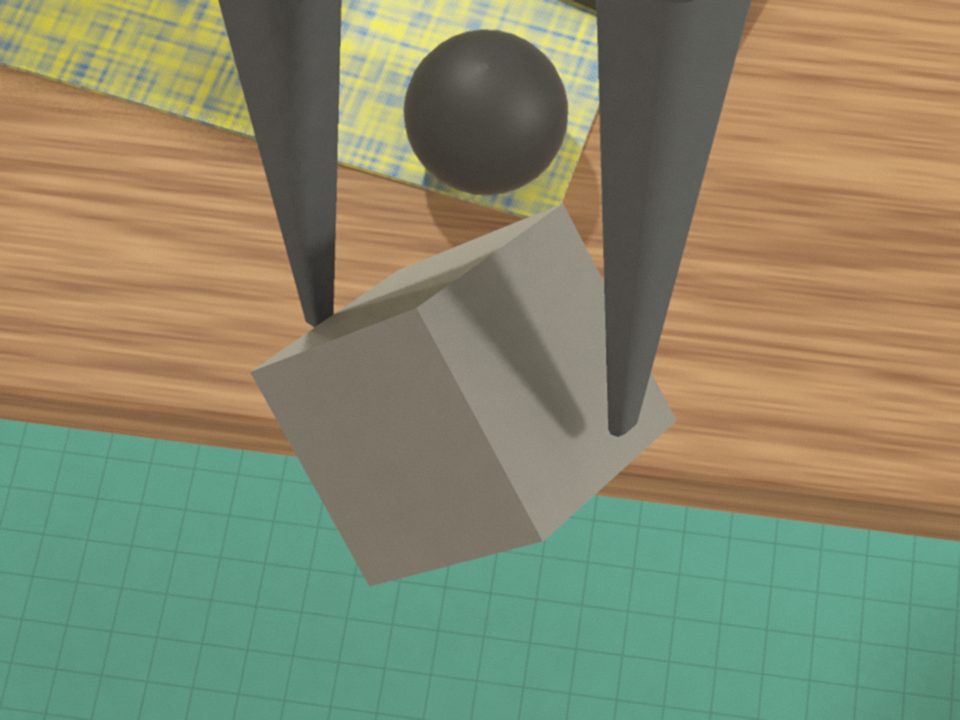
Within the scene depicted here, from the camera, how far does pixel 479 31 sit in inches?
29.87

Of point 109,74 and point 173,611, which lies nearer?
point 109,74

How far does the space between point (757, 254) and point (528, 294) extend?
354 mm

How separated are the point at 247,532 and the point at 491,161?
842 mm

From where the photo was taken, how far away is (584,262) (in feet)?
1.470

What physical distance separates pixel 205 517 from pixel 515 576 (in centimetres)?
22.0

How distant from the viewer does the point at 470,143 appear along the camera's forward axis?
2.442ft

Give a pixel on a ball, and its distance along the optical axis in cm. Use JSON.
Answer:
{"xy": [486, 112], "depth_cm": 74.1}

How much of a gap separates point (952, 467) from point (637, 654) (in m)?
0.784

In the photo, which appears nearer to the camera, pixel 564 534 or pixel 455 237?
pixel 455 237

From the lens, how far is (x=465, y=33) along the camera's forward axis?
760mm

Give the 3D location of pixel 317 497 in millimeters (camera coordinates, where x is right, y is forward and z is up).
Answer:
(-113, 1562, -96)

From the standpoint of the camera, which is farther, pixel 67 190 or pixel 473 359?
pixel 67 190

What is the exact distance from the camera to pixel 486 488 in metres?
0.423

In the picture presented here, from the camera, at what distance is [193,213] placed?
0.790 m

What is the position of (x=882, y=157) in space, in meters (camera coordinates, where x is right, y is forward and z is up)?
(0.142, 0.793, 0.072)

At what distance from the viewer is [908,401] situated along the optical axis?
75.1cm

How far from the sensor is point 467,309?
422 millimetres
